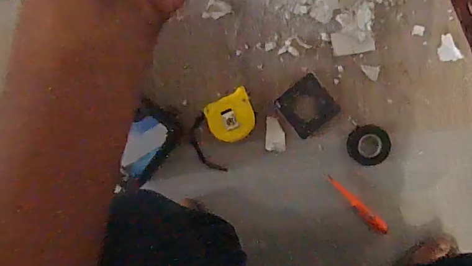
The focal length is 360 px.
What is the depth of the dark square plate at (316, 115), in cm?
61.0
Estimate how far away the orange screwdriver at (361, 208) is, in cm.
60.7
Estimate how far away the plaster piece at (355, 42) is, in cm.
59.2
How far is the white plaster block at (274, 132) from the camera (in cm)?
61.3
